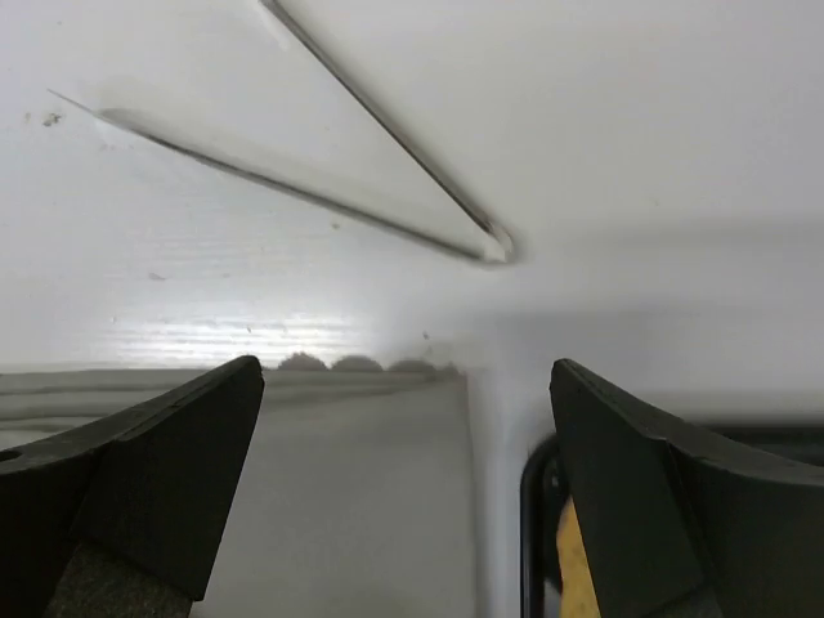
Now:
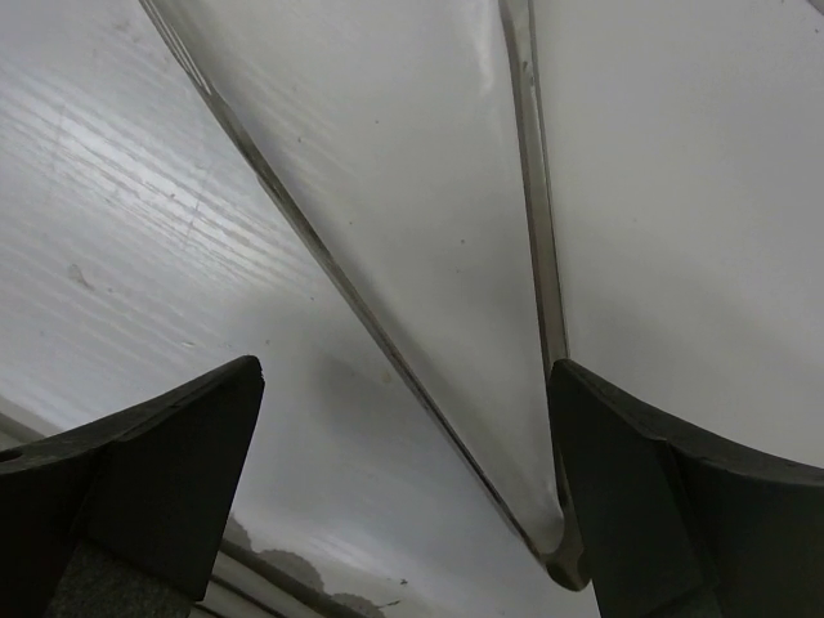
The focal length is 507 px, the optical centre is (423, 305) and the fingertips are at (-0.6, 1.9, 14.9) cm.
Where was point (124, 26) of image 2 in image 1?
[104, 146]
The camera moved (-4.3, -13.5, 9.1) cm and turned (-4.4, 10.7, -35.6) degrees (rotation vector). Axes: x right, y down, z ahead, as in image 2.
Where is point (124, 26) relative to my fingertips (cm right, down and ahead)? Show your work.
In image 1: (104, 146)
Lens distortion: small
Corrected for the turn = (104, 146) rotated by (4.4, -10.7, 35.6) degrees = (144, -136)
Shift in y = -136 - 26 = -162 px
Pixels from centre = -136 - 305 = -441 px
Depth = (focal length × move down - pixels from centre × move ahead) / shift = (507 × (-13.5) - (-441) × 9.1) / (-162) = (-6844.5 - (-4013.1)) / (-162) = -2831.4 / (-162) = 17.5 cm
Right of the camera ≈ -10.5 cm
Down from the camera ≈ -9.8 cm
Offset = (right, down, depth) - fingertips = (-10.5, -9.8, 17.5) - (-0.6, 1.9, 14.9) = (-9.9, -11.7, 2.6) cm
Between the fingers? no
